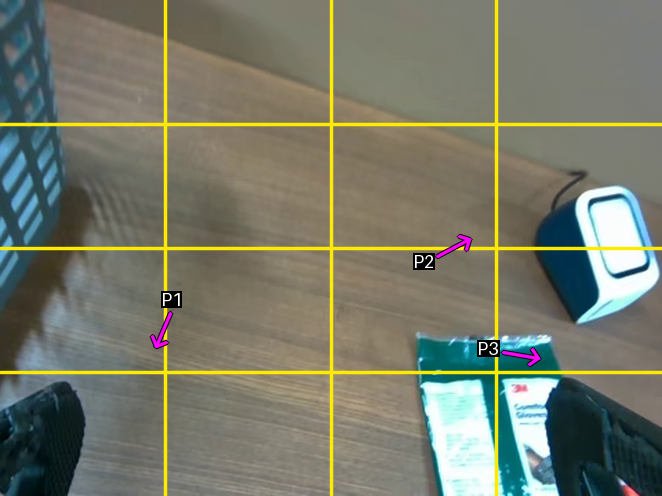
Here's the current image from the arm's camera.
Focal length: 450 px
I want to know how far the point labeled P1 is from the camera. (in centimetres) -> about 35.2cm
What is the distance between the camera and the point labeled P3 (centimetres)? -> about 42.2cm
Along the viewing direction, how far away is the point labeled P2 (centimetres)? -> about 50.5cm
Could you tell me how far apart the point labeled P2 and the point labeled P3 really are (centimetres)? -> about 14.6cm
